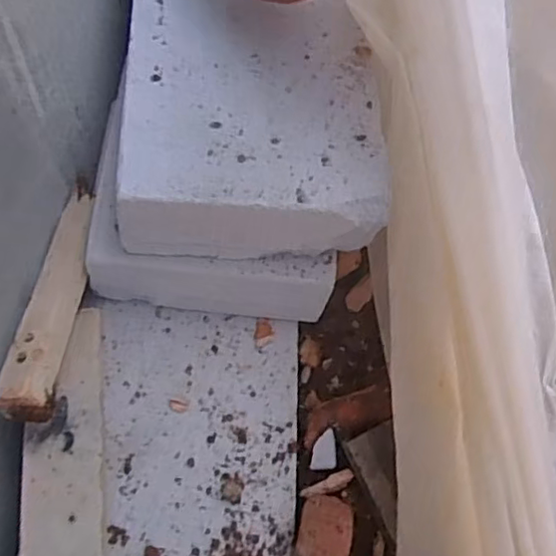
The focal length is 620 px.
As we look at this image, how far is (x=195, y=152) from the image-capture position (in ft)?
1.464

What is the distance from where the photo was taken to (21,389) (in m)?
0.406

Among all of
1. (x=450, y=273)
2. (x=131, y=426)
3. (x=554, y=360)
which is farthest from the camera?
(x=554, y=360)

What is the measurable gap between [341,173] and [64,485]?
0.297 m

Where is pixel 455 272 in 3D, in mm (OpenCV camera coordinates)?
(129, -4, 448)

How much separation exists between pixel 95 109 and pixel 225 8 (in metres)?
0.188

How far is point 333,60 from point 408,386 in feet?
0.886

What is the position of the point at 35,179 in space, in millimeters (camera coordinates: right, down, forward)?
(-189, -76, 490)

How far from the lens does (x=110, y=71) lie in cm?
65.8

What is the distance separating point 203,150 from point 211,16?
137 millimetres

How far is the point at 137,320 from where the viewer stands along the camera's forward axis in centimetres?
53.5

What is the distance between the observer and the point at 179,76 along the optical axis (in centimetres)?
47.7

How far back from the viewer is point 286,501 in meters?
0.487

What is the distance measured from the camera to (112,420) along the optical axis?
495 mm

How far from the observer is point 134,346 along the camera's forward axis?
0.525 meters

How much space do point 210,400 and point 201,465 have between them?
54 mm

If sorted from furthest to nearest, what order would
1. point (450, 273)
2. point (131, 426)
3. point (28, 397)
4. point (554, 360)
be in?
point (554, 360), point (131, 426), point (450, 273), point (28, 397)

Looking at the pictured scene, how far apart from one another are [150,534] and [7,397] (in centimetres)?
15.0

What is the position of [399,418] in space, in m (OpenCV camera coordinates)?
(0.088, 0.102, 0.445)

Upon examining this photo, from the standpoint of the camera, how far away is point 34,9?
1.516 feet

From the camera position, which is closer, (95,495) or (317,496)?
(95,495)

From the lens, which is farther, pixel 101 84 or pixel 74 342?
pixel 101 84

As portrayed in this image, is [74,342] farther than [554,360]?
No
